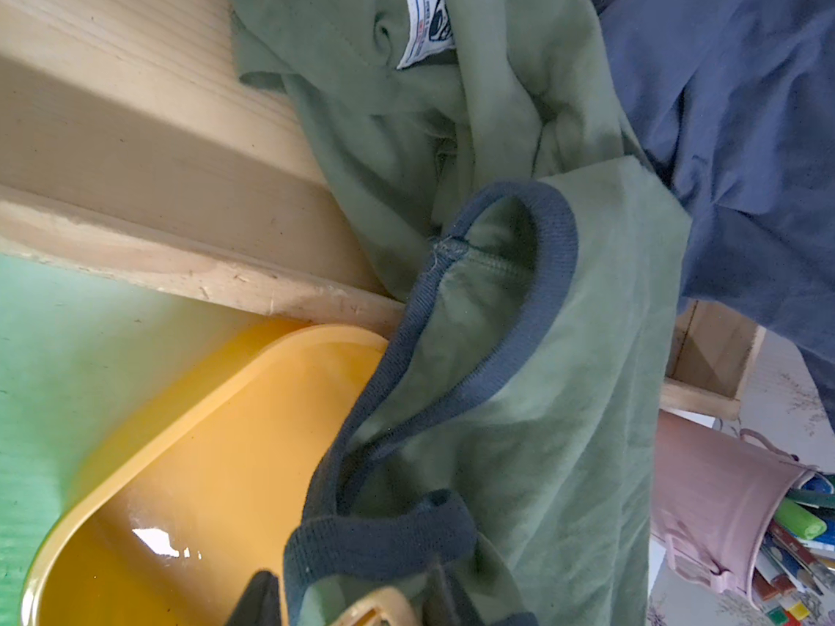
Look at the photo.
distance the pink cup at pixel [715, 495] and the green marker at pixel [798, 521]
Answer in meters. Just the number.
0.04
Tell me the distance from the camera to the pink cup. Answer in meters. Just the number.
0.31
